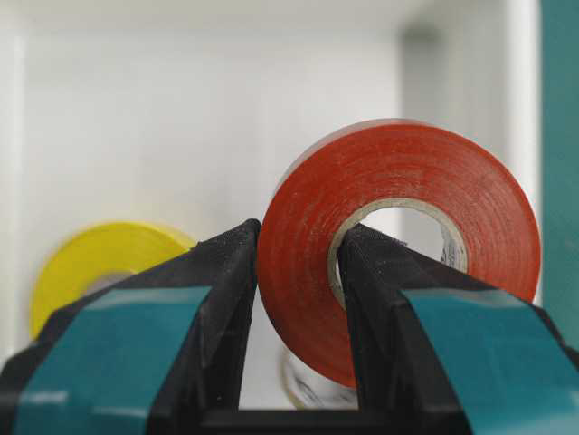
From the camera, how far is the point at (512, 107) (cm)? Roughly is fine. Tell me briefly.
Its depth is about 19 cm.

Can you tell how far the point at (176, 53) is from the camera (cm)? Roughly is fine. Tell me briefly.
Roughly 24 cm.

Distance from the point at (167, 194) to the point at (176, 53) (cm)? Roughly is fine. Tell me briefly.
roughly 6 cm

